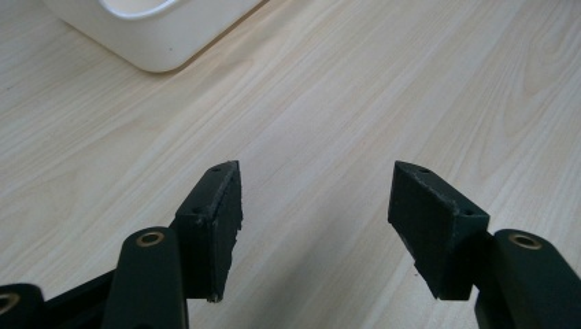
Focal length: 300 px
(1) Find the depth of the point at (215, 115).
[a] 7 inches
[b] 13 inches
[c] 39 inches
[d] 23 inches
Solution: a
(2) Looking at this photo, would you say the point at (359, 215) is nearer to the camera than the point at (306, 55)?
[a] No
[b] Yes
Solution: b
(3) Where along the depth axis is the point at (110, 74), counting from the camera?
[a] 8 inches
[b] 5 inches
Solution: a
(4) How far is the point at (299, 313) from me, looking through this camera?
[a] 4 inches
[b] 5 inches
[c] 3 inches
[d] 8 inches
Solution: b
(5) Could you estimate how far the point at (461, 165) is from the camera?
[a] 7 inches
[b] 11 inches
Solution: a
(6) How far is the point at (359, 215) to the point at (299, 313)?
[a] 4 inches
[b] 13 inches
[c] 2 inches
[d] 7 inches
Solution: c
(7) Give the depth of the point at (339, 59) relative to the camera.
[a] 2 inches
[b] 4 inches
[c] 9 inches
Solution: c
